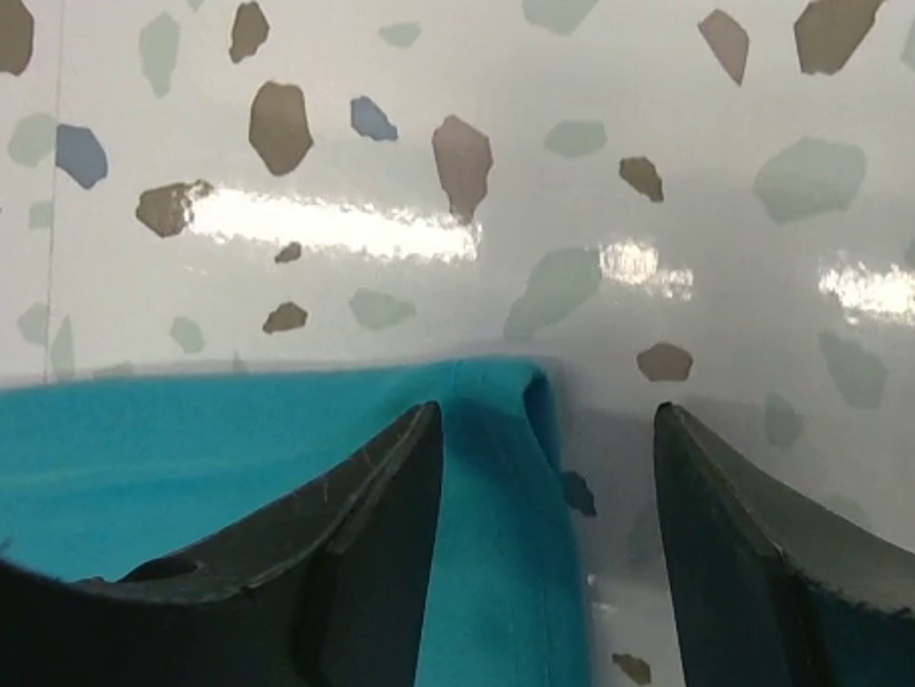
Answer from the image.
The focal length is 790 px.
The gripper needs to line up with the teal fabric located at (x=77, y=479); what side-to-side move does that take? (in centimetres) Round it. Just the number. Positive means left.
11
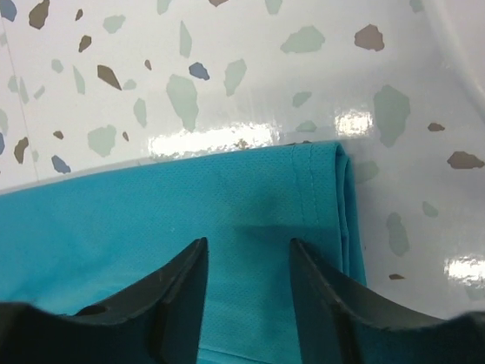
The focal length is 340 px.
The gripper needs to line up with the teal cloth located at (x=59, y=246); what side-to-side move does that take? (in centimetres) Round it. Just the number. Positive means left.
12
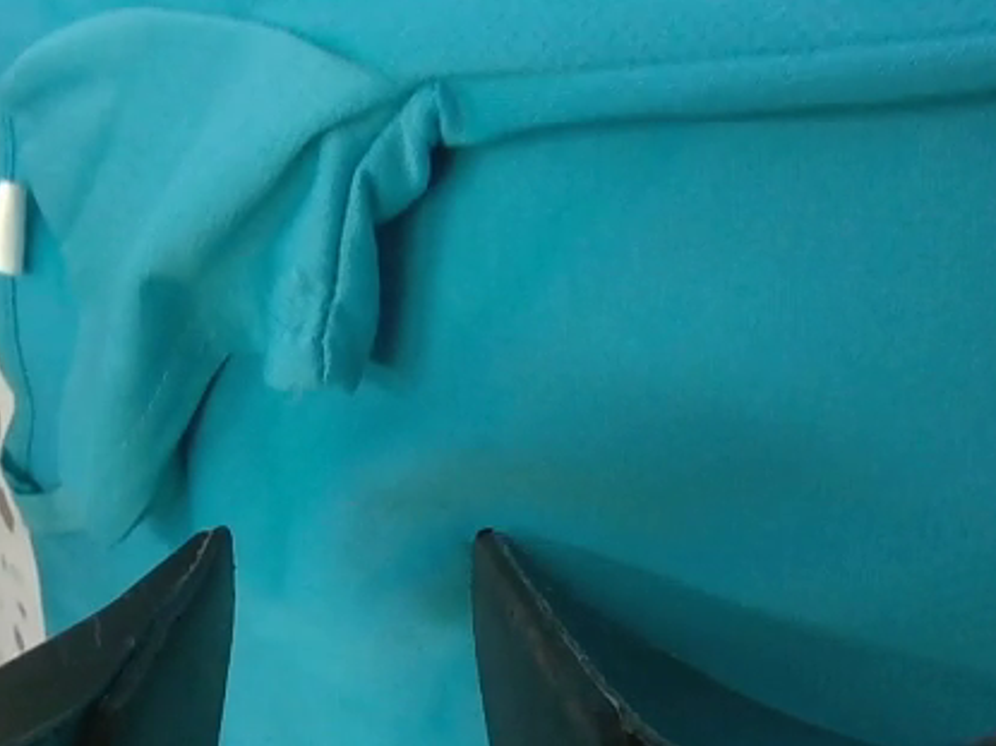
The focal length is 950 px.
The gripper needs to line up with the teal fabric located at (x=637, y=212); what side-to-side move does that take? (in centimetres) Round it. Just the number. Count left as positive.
-4
